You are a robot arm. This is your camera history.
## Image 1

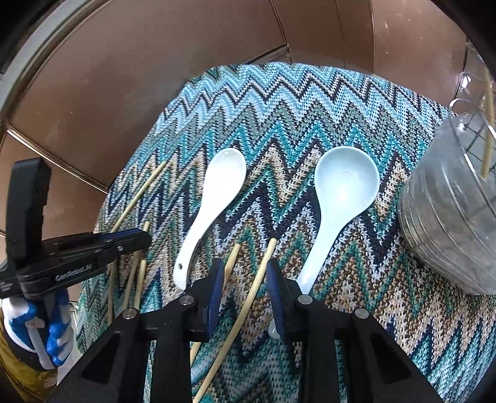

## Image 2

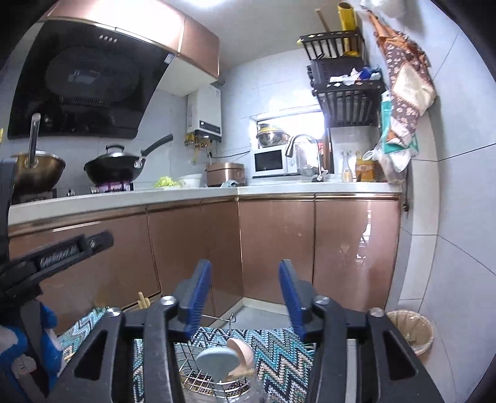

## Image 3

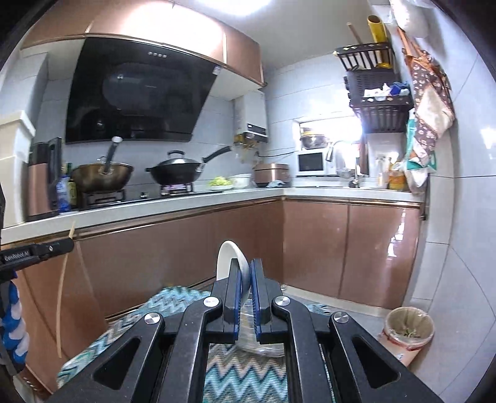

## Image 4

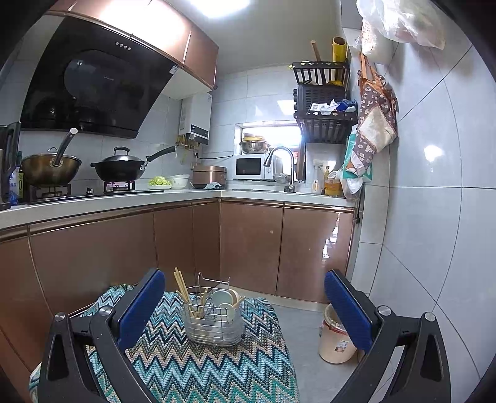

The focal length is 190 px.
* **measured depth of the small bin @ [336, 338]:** 66.2 cm
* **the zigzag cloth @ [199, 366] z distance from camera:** 31.6 cm
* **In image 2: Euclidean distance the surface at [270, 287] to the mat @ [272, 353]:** 82.0 cm
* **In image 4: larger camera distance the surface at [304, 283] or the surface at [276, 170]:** The surface at [276, 170]
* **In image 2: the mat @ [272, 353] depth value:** 30.1 cm
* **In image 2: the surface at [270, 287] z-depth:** 109.9 cm
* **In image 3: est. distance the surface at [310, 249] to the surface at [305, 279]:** 23.6 cm
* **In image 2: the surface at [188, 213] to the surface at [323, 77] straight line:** 106.5 cm
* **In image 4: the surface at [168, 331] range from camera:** 42.0 cm
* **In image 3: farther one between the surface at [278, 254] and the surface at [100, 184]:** The surface at [278, 254]
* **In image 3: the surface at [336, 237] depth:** 106.2 cm
